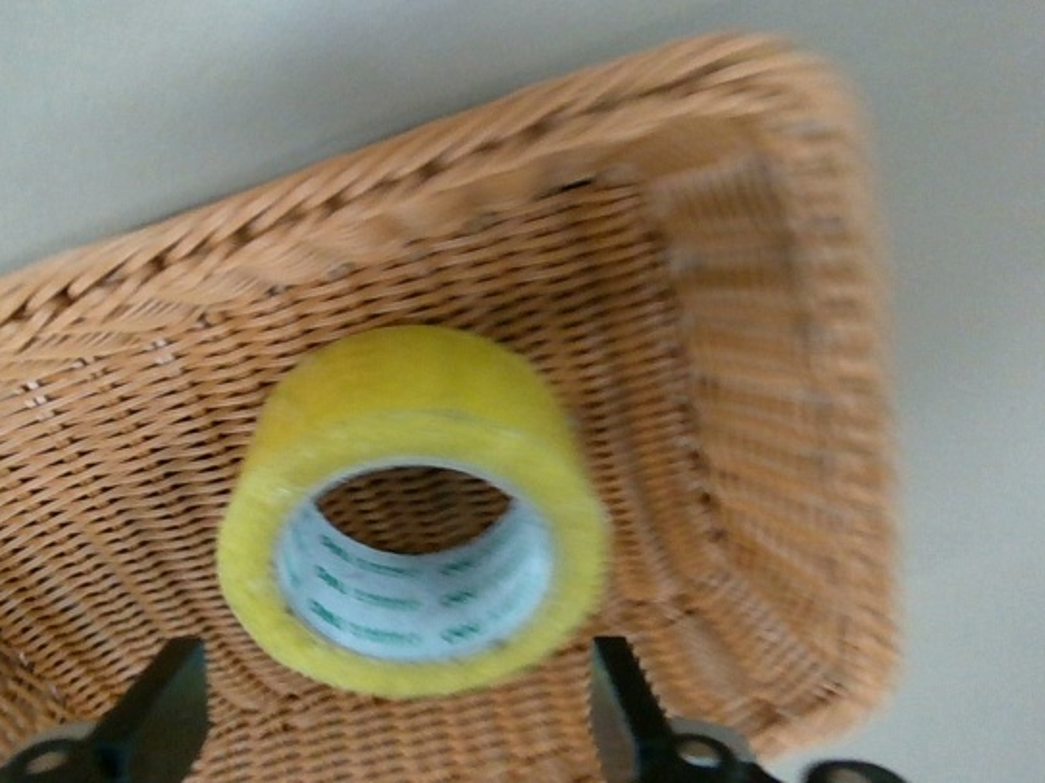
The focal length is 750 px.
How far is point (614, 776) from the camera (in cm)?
12.9
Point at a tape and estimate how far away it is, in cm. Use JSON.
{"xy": [378, 622], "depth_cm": 24.5}
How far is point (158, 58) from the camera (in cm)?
20.2
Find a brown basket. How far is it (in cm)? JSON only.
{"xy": [647, 222], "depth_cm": 23.2}
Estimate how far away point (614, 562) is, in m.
0.294
